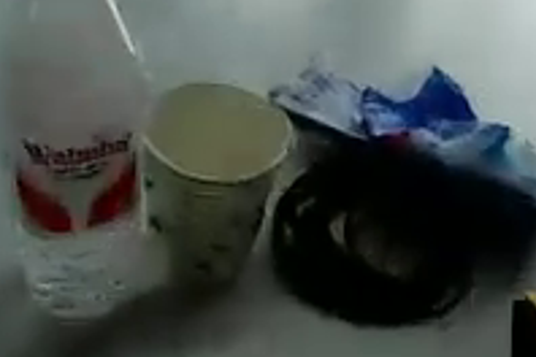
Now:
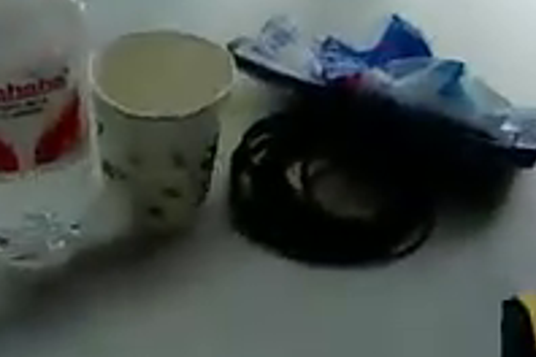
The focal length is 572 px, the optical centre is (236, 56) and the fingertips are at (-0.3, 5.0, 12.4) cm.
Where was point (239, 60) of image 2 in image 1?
[284, 112]
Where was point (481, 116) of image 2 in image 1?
[522, 177]
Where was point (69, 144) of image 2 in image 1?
[123, 206]
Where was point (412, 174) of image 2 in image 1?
[453, 233]
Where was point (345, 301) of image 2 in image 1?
out of view
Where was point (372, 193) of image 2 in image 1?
[412, 250]
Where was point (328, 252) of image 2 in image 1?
[371, 312]
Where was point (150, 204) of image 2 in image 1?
[196, 258]
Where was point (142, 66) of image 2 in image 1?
[196, 124]
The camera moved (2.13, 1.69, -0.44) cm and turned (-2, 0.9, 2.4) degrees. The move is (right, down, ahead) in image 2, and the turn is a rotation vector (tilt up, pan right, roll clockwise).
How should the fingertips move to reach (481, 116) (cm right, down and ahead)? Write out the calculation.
In image 1: (522, 177)
Lens distortion: too large to triangulate
Estimated depth ~ 28.9 cm
Right of the camera ~ 13.3 cm
Down from the camera ~ 3.2 cm
Offset = (right, down, depth) - fingertips = (13.3, 3.2, 28.9) - (-0.3, 5.0, 12.4) = (13.6, -1.8, 16.5) cm
Between the fingers? no
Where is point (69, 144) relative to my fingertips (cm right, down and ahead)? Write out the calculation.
In image 1: (123, 206)
Lens distortion: small
Corrected for the turn = (123, 206) rotated by (2, -0.9, -2.4) degrees = (121, 190)
Shift in x = 121 - 69 = 52 px
Pixels from centre = 121 - 236 = -115 px
Depth = (focal length * move right - pixels from centre * move ahead) / shift = (572 * 2.13 - (-115) * (-0.44)) / 52 = (1218.36 - 50.6) / 52 = 1167.76 / 52 = 22.5 cm
Right of the camera ~ -6.8 cm
Down from the camera ~ 3.6 cm
Offset = (right, down, depth) - fingertips = (-6.8, 3.6, 22.5) - (-0.3, 5.0, 12.4) = (-6.5, -1.4, 10.1) cm
Between the fingers? no
